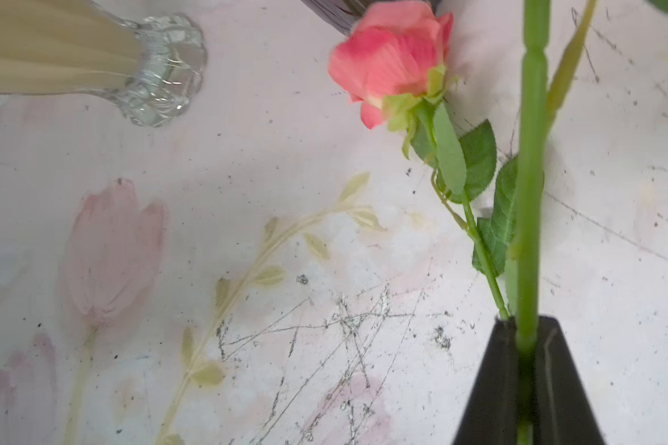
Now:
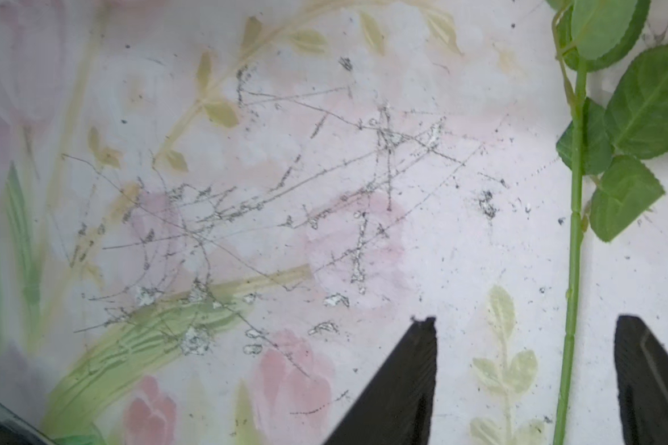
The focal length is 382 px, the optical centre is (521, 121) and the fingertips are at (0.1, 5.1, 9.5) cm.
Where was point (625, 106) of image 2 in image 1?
[500, 212]
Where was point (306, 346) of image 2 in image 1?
out of view
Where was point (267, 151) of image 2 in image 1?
[255, 389]
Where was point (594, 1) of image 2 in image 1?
[445, 156]
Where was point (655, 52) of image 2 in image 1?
[507, 165]
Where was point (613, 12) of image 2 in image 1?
[455, 159]
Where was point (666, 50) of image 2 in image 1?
[513, 161]
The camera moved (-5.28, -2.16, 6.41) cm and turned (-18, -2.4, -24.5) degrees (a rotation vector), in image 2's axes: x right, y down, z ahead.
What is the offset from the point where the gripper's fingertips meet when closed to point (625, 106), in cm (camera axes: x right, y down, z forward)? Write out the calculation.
In image 1: (500, 212)
Lens distortion: small
Corrected for the turn = (500, 212) rotated by (18, 2.4, 24.5) degrees = (506, 81)
Shift in x = 506 - 625 = -119 px
Pixels from centre = 506 - 521 = -15 px
Depth = (focal length · move right - pixels from centre · move ahead) / shift = (382 · (-5.28) - (-15) · 6.41) / (-119) = (-2016.96 - (-96.15)) / (-119) = -1920.81 / (-119) = 16.1 cm
Right of the camera = (x - centre x) · depth / focal length = (625 - 521) · 16.1 / 382 = 4.4 cm
Down from the camera = (y - centre y) · depth / focal length = (106 - 121) · 16.1 / 382 = -0.6 cm
From the fingertips = (right, down, depth) - fingertips = (4.4, -0.6, 16.1) - (0.1, 5.1, 9.5) = (4.3, -5.7, 6.6) cm
Between the fingers? no
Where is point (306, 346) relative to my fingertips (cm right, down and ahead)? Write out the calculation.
In image 1: out of view, so can't triangulate
Estimated depth ≈ 23.1 cm
Right of the camera ≈ -13.1 cm
Down from the camera ≈ 12.7 cm
From the fingertips = (right, down, depth) - fingertips = (-13.1, 12.7, 23.1) - (0.1, 5.1, 9.5) = (-13.2, 7.6, 13.6) cm
Between the fingers? no
